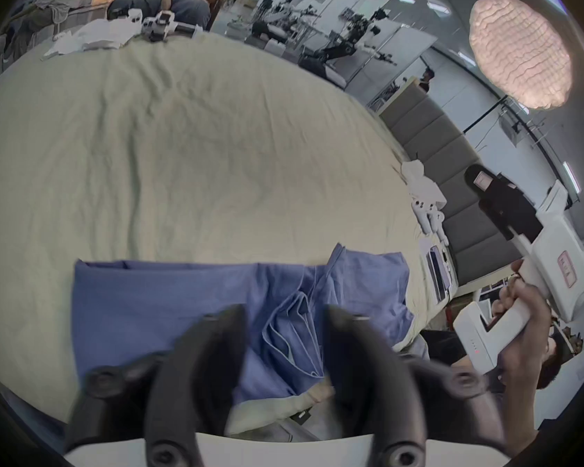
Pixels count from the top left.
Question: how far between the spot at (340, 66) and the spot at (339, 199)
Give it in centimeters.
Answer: 424.4

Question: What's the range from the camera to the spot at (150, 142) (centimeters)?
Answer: 20.5

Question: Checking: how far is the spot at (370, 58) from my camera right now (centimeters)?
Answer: 225.3

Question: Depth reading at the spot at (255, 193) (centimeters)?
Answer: 27.1

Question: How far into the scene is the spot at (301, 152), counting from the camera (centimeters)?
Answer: 37.7

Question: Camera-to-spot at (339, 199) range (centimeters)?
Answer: 37.9

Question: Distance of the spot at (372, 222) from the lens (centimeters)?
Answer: 41.8

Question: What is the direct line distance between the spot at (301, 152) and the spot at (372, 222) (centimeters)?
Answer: 21.8

